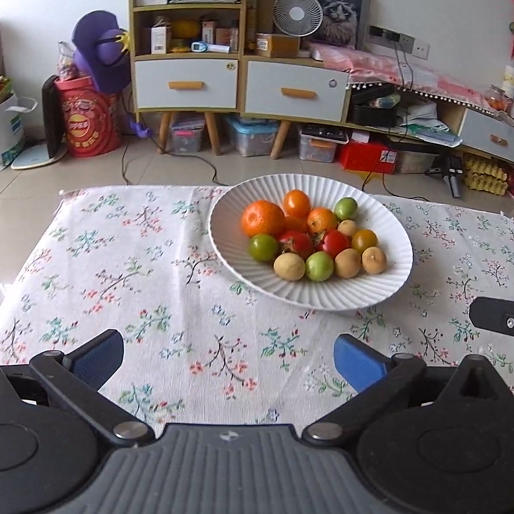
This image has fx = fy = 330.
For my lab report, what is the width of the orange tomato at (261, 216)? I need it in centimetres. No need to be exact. 4 centimetres wide.
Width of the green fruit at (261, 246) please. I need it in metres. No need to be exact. Best guess: 0.03 metres.
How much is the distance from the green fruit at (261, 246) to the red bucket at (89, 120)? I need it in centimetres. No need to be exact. My estimate is 113 centimetres.
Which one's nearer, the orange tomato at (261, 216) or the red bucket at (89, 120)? Looks like the orange tomato.
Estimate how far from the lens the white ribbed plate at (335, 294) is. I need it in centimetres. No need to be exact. Roughly 27 centimetres from the viewpoint.
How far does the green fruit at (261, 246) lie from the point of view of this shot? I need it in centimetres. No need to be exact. Approximately 29 centimetres.
